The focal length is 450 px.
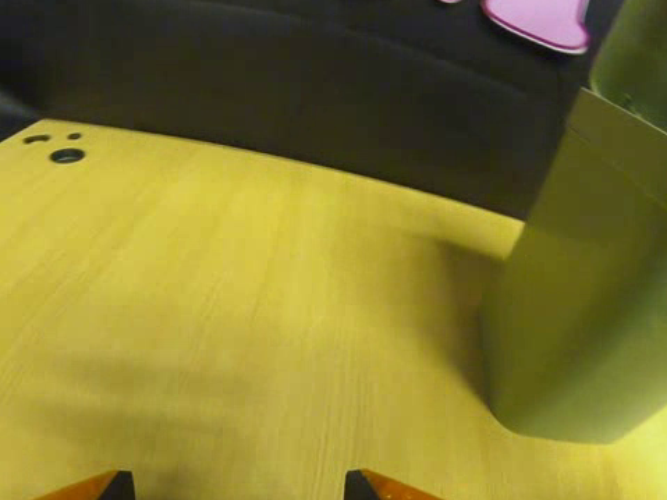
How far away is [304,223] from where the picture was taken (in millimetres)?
569

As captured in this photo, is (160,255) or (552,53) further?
(552,53)

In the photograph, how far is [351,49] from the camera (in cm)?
53.5

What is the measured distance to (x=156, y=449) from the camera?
26.0cm

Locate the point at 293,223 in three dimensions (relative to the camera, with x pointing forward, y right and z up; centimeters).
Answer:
(56.2, -5.0, 3.8)

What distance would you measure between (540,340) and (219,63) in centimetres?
54.4

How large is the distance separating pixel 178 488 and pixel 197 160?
21.53 inches

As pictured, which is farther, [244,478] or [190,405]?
[190,405]

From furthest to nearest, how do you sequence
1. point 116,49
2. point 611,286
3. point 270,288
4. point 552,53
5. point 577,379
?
point 116,49 > point 552,53 > point 270,288 > point 577,379 > point 611,286

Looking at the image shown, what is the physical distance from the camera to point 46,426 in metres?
0.243

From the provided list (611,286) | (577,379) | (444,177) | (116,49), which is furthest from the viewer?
(444,177)

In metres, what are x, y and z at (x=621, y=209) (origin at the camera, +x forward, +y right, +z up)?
(0.241, 0.184, 0.032)

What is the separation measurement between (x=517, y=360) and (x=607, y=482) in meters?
0.187

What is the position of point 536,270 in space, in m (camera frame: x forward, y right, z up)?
(0.353, 0.172, -0.016)

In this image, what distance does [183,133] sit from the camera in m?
0.666

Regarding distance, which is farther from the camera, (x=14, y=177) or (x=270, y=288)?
(x=14, y=177)

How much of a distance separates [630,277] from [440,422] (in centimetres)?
20.4

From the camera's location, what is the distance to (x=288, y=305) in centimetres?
42.7

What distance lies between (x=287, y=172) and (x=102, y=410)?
513 millimetres

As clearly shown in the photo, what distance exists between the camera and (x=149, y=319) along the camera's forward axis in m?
0.362

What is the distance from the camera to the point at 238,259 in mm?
470

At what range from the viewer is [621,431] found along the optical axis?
331 mm

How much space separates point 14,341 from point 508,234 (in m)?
0.698
